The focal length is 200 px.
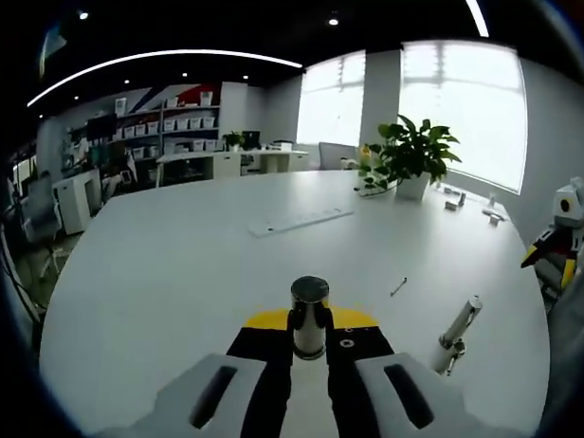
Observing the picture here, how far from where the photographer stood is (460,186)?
164.3 cm

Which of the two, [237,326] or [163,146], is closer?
[237,326]

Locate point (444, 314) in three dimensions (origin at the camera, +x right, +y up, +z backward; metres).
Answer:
(0.201, -0.129, -0.188)

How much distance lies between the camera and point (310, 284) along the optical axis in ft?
0.34

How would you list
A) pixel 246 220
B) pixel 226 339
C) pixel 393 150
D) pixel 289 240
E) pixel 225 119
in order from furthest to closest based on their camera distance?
pixel 225 119
pixel 393 150
pixel 246 220
pixel 289 240
pixel 226 339

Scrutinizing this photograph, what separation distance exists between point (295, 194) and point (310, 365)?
565 millimetres

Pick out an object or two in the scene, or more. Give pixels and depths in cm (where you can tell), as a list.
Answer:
- metal pin (309,317): 9.4 cm
- potted plant (409,160): 67.5 cm
- dark ceiling (275,18)
- curved light strip (161,53)

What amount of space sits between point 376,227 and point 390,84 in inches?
107.47

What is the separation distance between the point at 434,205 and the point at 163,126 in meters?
5.32

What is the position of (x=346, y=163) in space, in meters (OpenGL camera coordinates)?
(0.443, 0.457, -1.555)

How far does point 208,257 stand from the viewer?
305 millimetres

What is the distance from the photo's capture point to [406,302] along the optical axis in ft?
0.72

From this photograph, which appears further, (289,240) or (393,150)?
(393,150)

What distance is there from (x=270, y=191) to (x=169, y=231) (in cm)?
39.1

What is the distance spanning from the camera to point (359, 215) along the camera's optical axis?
52.1 cm

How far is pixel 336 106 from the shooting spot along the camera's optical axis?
122.03 inches

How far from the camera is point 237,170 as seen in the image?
2749mm

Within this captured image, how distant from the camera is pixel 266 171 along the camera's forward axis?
3646 mm
